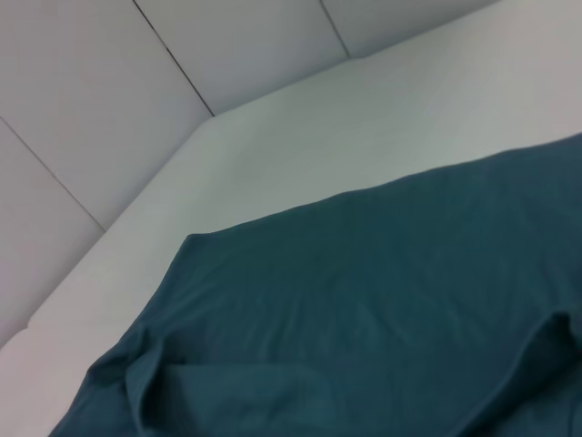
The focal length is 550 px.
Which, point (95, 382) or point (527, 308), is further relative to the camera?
point (95, 382)

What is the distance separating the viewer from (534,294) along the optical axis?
1.196 ft

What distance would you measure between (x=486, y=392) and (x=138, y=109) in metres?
0.93

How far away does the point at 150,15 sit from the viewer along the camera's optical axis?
1.10 metres

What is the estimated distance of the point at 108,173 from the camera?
1.03 meters

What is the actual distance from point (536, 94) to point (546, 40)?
121 mm

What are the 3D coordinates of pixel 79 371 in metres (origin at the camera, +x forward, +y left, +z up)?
(0.645, 0.251, -0.176)

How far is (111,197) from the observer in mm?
1035

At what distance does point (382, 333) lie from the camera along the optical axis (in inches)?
16.27

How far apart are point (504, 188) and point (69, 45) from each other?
2.727 ft

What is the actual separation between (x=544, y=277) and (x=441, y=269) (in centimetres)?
8.0

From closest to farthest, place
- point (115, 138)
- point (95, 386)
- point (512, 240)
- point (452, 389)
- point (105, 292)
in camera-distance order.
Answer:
point (452, 389) → point (512, 240) → point (95, 386) → point (105, 292) → point (115, 138)

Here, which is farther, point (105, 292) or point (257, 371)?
point (105, 292)

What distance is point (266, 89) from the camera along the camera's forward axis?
3.625 ft

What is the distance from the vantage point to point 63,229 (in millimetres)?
959

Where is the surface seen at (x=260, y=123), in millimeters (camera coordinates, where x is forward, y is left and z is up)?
(987, 64, 174)

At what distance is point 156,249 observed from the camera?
80.1 cm
